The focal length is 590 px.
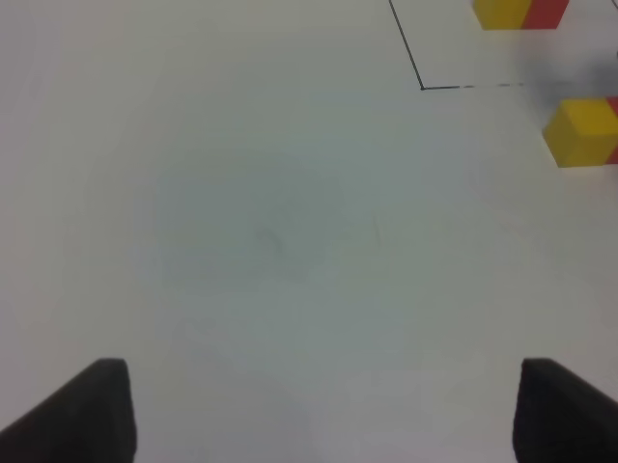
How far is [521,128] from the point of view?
1.673 feet

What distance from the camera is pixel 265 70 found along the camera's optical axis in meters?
0.544

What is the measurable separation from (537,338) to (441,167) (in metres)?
0.156

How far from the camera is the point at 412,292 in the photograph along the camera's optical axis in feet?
1.360

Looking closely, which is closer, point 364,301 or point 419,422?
point 419,422

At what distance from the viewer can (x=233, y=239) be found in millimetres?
436

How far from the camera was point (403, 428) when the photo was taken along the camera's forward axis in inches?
14.20

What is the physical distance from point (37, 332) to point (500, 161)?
372mm

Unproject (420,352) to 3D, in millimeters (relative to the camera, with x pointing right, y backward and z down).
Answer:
(74, -389, 82)

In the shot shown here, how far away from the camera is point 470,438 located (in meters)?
0.359

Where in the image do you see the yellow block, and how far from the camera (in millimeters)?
[579,130], 461 millimeters

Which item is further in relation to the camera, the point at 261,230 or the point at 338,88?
the point at 338,88

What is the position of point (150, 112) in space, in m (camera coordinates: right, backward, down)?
(-0.136, -0.509, -0.100)

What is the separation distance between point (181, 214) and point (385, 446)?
0.222m

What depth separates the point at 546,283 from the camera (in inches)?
16.63

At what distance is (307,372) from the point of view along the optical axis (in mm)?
379

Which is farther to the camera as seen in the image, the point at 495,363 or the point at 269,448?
the point at 495,363

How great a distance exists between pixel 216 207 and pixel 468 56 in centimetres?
29.0
